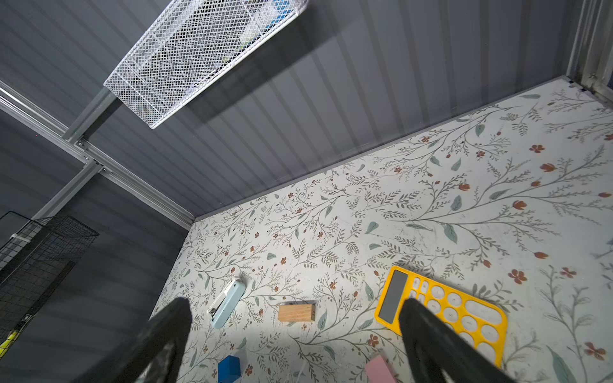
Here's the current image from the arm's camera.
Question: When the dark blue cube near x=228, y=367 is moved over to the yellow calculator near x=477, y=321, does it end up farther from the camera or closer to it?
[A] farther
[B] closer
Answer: [B]

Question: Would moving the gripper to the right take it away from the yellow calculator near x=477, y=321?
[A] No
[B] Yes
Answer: [A]

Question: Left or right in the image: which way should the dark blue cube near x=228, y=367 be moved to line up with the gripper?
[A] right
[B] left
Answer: [A]

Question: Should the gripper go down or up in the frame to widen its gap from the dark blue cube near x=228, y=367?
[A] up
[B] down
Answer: [A]

